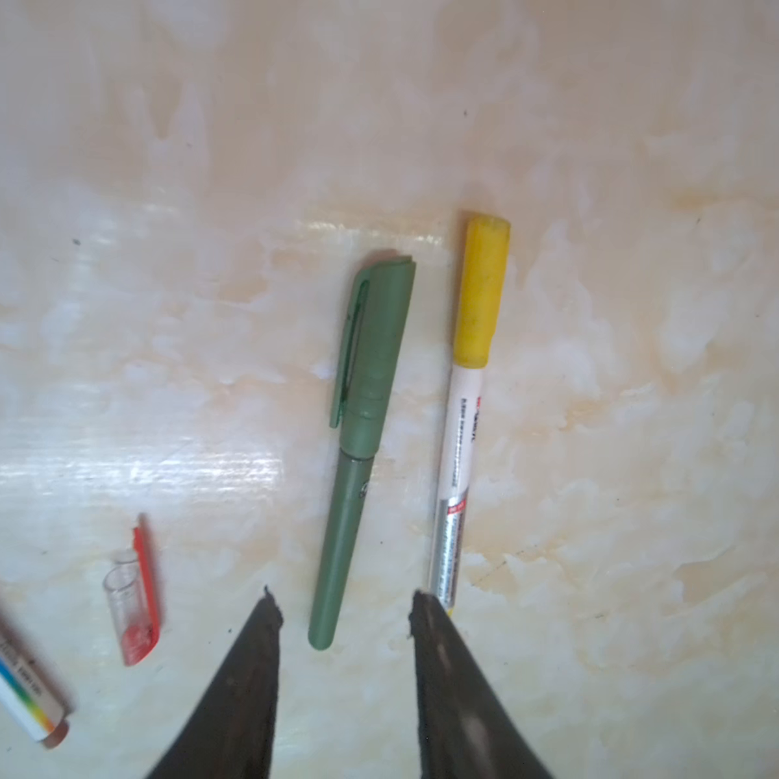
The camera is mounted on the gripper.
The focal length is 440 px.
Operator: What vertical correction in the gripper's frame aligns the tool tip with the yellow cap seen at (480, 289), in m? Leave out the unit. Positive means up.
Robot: 0.050
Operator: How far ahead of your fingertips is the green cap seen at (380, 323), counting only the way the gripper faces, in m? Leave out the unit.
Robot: 0.055
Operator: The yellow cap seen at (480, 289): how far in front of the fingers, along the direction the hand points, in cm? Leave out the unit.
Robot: 6.1
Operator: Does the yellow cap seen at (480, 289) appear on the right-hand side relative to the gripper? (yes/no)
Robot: yes
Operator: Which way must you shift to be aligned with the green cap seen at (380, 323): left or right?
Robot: right
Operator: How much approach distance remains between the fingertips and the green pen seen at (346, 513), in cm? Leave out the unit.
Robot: 4.9
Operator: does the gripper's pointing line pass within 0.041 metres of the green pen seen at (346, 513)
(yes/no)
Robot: yes
